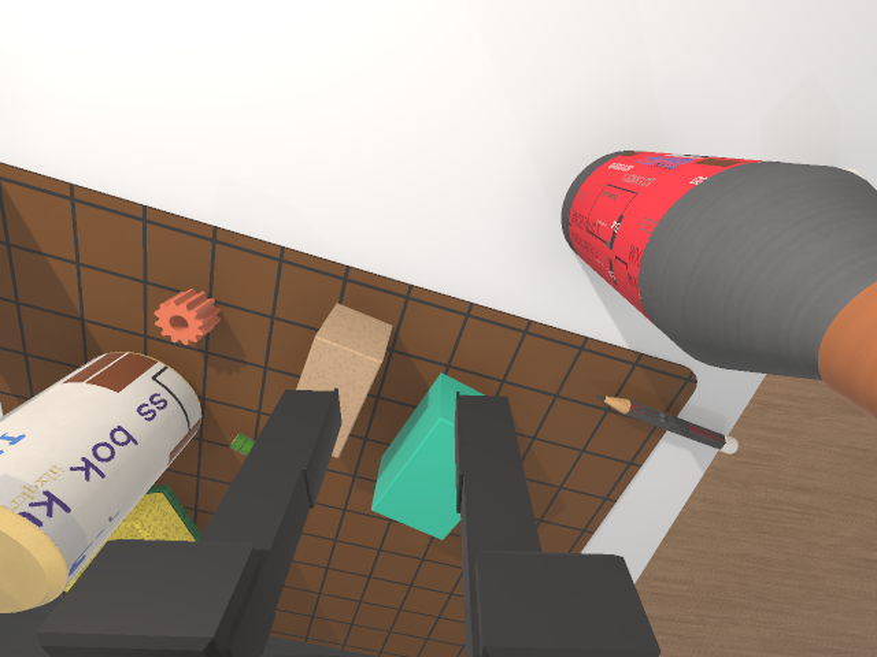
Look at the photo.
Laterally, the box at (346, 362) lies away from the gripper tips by 35 mm to the left.
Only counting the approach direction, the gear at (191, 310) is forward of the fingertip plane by 108 mm.
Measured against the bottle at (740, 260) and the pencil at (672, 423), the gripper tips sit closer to the bottle.
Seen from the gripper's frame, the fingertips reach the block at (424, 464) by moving 2 mm to the right, 102 mm down and 75 mm forward.
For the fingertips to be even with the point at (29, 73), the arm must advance 132 mm.
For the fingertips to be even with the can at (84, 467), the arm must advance 44 mm.
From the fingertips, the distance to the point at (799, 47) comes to 230 mm.
